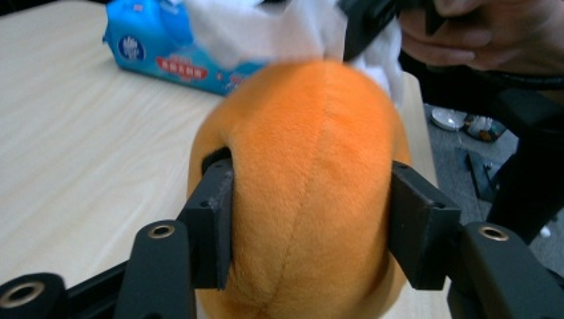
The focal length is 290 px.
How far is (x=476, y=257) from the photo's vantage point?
60 millimetres

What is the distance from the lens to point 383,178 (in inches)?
3.27

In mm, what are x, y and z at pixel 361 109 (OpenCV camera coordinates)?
(24, -15, 87)

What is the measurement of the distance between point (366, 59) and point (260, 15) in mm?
54

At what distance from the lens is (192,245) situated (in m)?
0.07

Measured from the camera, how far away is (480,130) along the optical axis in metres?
1.45

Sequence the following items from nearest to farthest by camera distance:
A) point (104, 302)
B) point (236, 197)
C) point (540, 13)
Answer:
point (104, 302), point (236, 197), point (540, 13)

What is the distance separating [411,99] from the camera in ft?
1.22

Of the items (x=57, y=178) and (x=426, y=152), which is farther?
(x=426, y=152)

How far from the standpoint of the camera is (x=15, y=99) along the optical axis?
28.0 cm

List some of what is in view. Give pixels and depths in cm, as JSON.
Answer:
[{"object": "plush ball", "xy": [313, 185], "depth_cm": 7.6}]

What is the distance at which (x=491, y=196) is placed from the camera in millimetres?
1160

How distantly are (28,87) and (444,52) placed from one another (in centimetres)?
38.4

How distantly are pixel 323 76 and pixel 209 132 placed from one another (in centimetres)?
4.9

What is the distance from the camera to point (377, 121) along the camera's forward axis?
0.09 meters

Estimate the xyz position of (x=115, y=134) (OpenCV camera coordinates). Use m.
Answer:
(-0.151, -0.022, 0.259)

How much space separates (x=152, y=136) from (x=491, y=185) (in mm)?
1380

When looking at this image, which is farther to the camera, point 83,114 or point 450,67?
point 83,114
